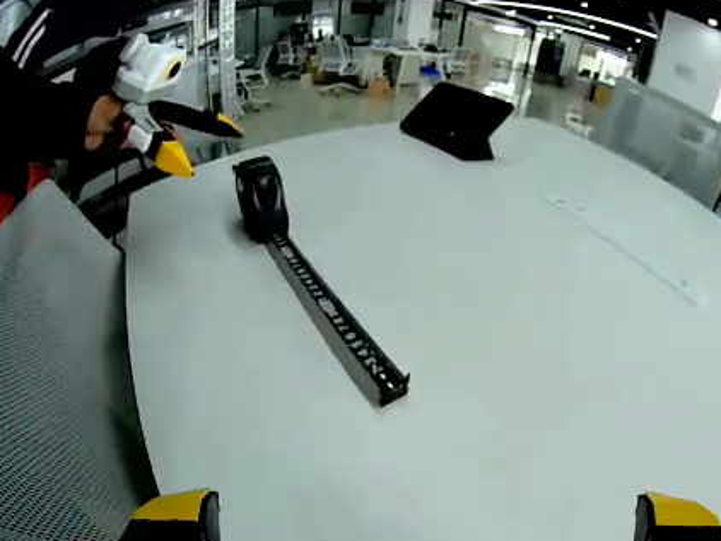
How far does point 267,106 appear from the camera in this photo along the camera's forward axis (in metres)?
3.82

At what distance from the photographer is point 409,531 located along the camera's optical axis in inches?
6.67

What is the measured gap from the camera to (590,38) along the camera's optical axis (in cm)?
412.8

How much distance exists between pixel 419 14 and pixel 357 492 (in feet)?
19.41

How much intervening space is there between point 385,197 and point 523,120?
71.2 centimetres

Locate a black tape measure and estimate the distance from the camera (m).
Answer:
(262, 191), 0.390 m

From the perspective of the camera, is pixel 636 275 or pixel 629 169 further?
pixel 629 169

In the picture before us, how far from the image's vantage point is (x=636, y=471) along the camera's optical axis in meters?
0.17

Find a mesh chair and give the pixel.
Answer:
[23,398]

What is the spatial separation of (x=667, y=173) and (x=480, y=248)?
92.9 centimetres

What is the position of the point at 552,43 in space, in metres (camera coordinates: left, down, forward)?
(-2.917, -3.970, 4.576)

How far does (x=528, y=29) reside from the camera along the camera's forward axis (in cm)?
464.4

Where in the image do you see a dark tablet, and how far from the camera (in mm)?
(457, 120), 662 mm

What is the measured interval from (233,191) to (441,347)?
1.347ft

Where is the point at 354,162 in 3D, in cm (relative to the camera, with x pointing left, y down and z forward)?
(1.4, -18.2, 59.6)

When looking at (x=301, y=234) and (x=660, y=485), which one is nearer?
(x=660, y=485)

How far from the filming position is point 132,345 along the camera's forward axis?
11.61 inches

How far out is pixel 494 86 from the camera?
14.205 feet

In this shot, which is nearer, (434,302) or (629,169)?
(434,302)

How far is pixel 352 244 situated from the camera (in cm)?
39.9

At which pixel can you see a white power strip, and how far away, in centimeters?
[629, 246], 40.1 centimeters
